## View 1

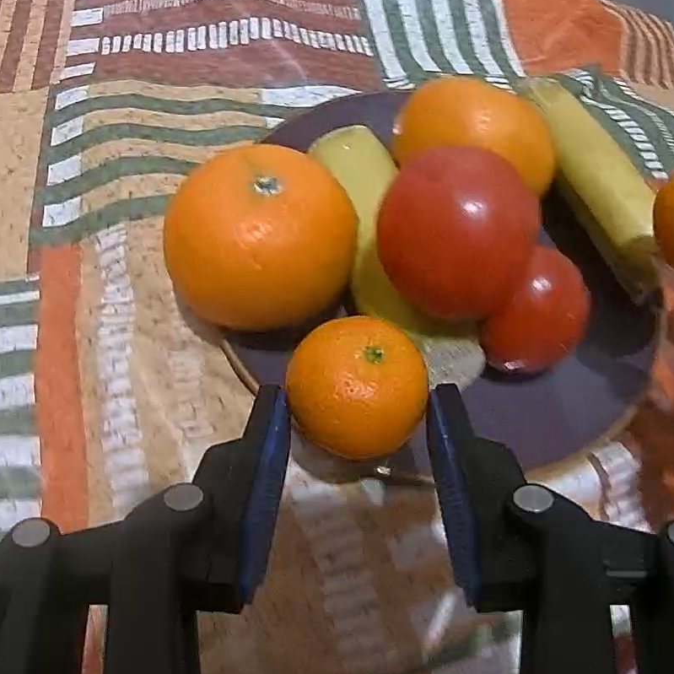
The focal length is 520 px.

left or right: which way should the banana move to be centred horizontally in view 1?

left

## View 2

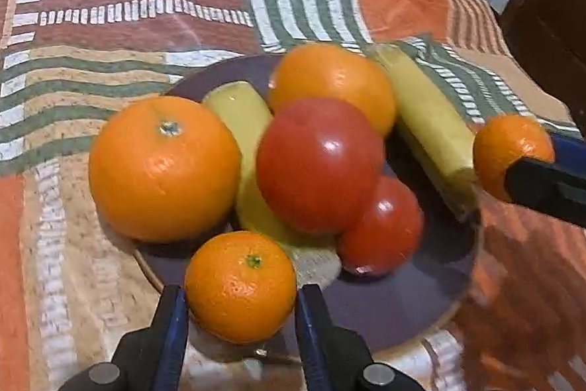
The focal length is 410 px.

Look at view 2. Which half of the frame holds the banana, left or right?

right

